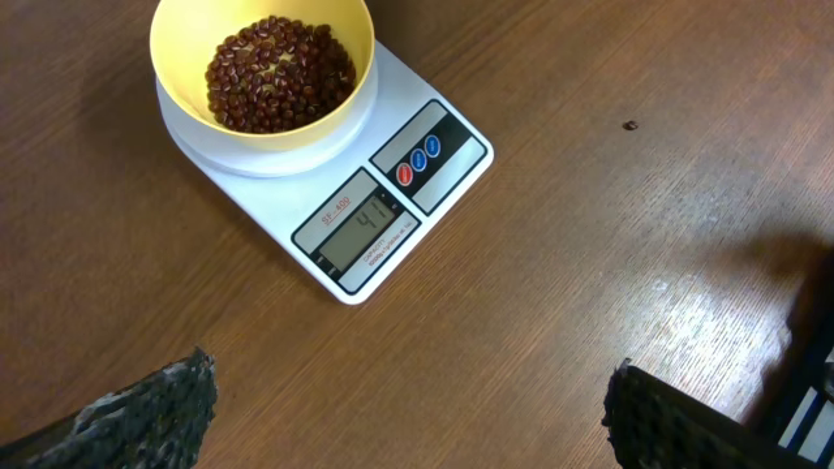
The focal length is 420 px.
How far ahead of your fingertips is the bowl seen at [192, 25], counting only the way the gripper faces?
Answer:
8.0 inches or so.
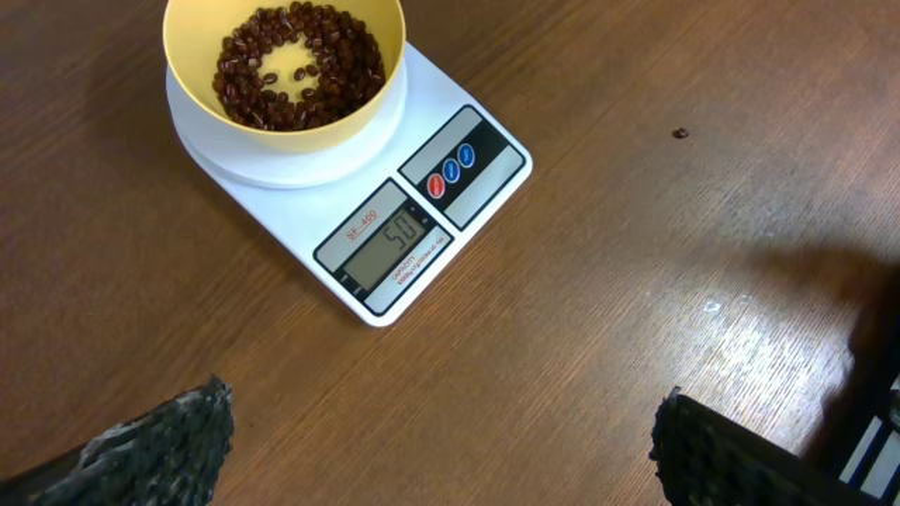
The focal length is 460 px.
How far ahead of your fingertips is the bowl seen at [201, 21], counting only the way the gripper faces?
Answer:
7.9 inches or so.
